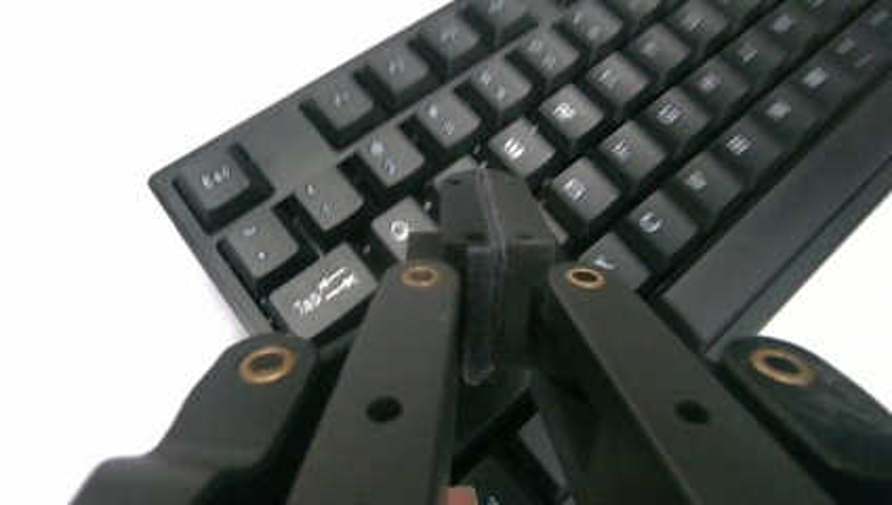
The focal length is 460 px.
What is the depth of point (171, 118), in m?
0.140
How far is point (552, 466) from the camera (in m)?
0.094
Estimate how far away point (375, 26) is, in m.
0.159
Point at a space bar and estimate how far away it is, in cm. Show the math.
Pixel: (703, 299)
Endpoints: (770, 190), (815, 237)
Size in pixels = sqrt((815 - 770)^2 + (237 - 190)^2) = 65 px
True size: about 1.6 cm
Distance = focal length * true size / size in pixels = 460 * 1.6 / 65 = 11.3 cm
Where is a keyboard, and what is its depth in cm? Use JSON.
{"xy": [682, 120], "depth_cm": 12.5}
